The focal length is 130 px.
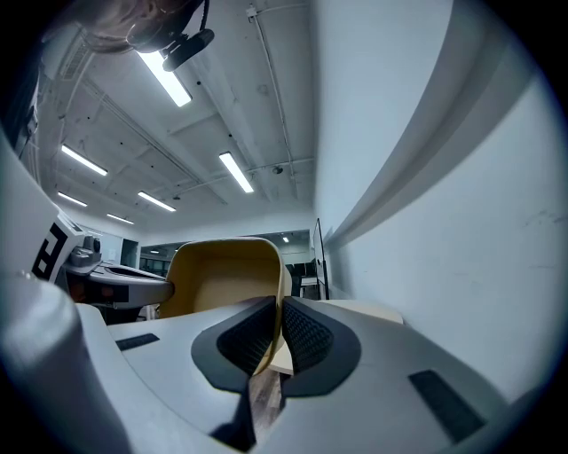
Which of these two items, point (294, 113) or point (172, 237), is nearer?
point (294, 113)

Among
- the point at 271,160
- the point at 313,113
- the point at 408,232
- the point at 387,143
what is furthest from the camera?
the point at 271,160

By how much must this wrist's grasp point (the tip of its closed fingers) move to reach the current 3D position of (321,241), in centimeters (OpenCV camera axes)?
(49.3, 12.0, 157.5)

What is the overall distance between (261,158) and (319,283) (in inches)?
112.71

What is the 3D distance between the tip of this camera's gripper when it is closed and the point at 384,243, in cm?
98.9

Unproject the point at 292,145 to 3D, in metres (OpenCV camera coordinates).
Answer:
(0.155, -1.514, 2.223)

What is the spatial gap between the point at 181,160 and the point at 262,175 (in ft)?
6.334

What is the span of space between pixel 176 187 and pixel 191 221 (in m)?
1.344

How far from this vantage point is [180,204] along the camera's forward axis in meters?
4.085

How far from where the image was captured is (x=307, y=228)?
372.4cm

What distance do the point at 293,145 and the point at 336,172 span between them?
4.612 ft

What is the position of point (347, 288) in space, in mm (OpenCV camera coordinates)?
(864, 823, 1632)

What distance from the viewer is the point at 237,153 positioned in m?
2.504

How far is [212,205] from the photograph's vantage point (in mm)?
4274

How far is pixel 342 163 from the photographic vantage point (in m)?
1.058

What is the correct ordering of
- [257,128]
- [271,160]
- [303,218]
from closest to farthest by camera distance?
[257,128]
[271,160]
[303,218]

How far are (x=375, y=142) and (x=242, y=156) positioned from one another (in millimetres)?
2691

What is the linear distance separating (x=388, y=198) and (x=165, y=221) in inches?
257.79

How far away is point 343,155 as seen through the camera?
0.999 meters

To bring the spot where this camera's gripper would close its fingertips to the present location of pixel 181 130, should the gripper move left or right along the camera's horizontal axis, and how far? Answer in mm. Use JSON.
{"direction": "left", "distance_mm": 1868}

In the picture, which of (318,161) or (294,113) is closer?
(294,113)

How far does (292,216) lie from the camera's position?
388.0 centimetres

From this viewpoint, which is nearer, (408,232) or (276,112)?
(408,232)

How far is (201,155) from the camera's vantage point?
241.9 cm

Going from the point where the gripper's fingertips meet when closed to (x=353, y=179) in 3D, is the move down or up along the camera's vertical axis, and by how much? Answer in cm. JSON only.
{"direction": "up", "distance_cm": 40.5}

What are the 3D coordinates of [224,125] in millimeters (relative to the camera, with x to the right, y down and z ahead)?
(-1042, -1794, 1878)

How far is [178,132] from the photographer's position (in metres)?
1.777
